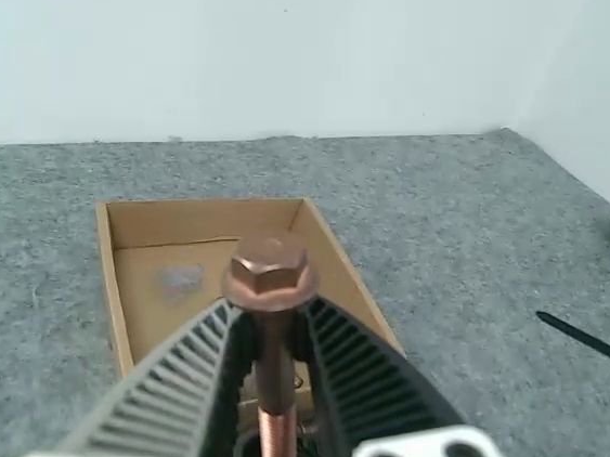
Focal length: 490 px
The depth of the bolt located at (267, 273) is 9 centimetres.
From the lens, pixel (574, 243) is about 50 centimetres away.
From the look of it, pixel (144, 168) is 42 centimetres from the camera.
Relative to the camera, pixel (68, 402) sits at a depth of 25 centimetres.
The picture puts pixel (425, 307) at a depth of 36 centimetres.
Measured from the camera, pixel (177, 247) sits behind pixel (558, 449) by 6 centimetres.
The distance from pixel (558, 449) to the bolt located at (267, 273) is 28 centimetres.
